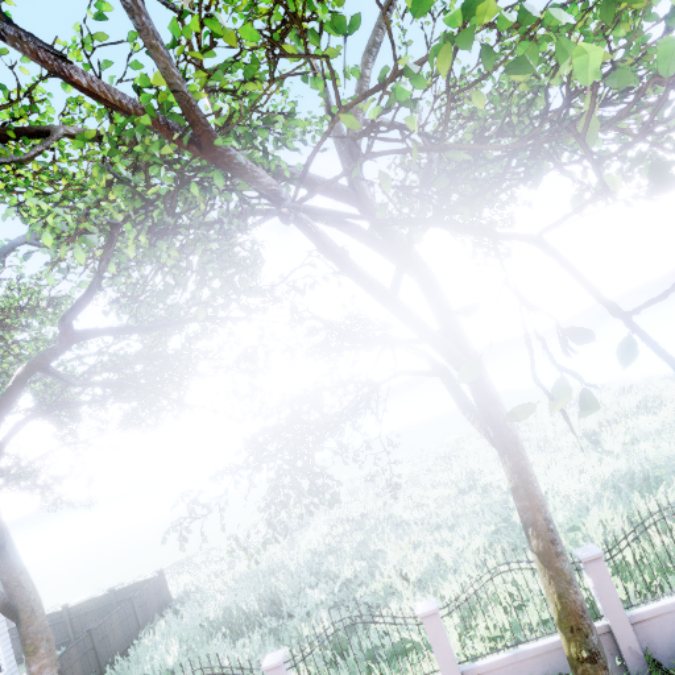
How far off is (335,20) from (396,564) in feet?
53.9

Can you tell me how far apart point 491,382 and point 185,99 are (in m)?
6.53

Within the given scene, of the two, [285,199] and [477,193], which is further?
[477,193]

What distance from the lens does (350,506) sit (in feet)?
91.9

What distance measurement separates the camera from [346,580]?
57.3ft

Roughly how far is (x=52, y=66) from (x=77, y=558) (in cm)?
7811

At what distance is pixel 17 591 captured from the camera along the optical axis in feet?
27.5

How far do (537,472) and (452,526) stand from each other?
5671mm

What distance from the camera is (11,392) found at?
680 cm

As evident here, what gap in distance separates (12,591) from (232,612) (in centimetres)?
1060

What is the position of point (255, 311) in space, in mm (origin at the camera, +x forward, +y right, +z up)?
(7852, -1498, 455)

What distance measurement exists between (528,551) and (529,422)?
22929mm

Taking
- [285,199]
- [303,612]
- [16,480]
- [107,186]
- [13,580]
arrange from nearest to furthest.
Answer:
[285,199] < [107,186] < [13,580] < [303,612] < [16,480]

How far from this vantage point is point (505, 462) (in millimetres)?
7136

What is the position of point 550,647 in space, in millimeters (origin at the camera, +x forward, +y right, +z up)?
(7649, 4080, -5940)

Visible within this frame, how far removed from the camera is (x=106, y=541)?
238 feet

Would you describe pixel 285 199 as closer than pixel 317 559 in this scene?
Yes

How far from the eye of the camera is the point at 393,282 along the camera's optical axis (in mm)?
6483

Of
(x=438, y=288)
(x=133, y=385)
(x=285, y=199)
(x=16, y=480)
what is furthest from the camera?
(x=16, y=480)

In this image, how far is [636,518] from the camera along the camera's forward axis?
12290 millimetres

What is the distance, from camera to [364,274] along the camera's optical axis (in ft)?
19.7

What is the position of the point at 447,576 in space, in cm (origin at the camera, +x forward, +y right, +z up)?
(1329, 362, -783)

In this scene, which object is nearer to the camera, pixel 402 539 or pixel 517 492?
pixel 517 492
